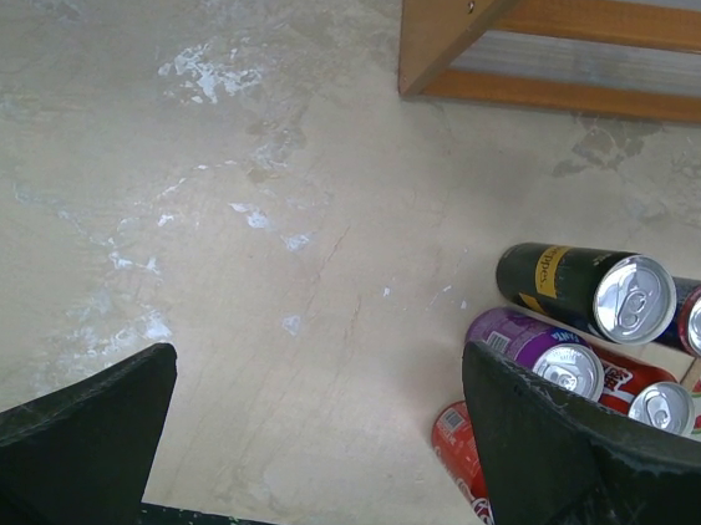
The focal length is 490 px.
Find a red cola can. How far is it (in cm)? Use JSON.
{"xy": [641, 391], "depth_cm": 33.3}
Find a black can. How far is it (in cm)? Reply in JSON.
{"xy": [616, 295], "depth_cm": 28.9}
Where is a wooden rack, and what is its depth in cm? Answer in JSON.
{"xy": [451, 5], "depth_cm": 27.7}
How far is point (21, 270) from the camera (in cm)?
37.6
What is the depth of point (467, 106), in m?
0.41
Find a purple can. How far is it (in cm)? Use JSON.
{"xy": [550, 351], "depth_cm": 32.3}
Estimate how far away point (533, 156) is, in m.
0.42
